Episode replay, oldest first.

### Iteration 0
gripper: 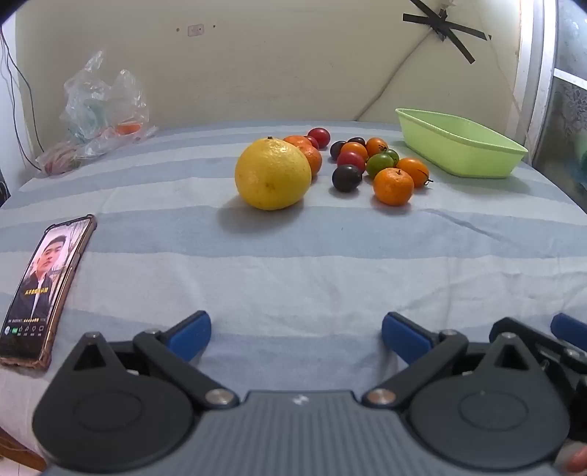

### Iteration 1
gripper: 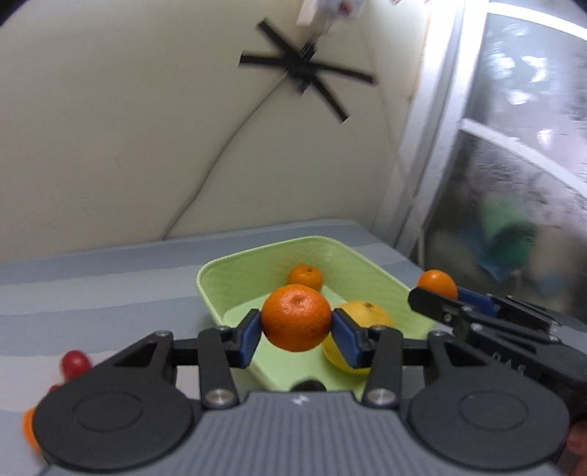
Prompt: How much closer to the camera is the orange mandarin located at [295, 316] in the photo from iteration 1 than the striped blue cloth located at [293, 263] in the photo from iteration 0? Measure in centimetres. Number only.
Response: 5.7

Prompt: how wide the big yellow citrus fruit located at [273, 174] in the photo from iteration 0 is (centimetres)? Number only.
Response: 6.2

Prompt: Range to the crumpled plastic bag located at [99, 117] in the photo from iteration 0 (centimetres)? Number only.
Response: 41.1

